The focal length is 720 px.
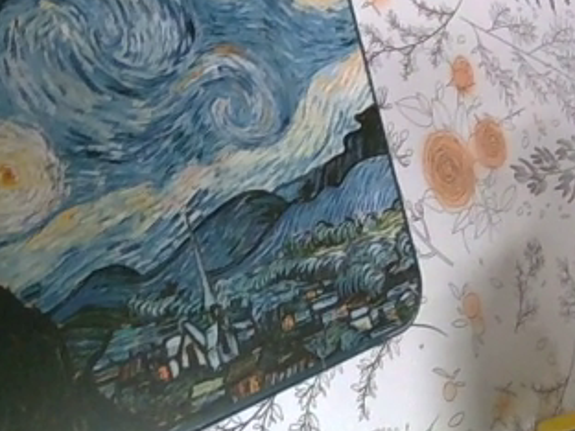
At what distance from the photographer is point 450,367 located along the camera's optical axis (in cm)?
32.9

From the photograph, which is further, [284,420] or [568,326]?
[568,326]

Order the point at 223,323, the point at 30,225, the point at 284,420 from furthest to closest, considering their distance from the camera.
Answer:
the point at 284,420
the point at 223,323
the point at 30,225

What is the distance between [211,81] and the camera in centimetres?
17.2

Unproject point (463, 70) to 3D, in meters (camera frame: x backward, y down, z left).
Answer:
(-0.372, -0.076, -0.092)

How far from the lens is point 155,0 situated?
0.164m

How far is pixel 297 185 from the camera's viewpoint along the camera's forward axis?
0.186 metres

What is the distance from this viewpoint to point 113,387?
147mm

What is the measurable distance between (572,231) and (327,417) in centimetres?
21.3

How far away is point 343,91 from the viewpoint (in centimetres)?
20.2

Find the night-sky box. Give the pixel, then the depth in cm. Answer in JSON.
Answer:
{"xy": [56, 150], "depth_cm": 14.5}

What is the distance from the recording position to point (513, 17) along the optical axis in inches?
16.32

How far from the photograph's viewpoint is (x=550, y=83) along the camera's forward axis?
16.86 inches

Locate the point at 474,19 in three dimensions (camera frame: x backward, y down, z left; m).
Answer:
(-0.388, -0.109, -0.104)

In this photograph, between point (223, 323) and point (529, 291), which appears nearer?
point (223, 323)

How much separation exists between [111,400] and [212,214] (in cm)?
4.6

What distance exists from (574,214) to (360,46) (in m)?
0.260

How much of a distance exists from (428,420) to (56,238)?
0.712 ft
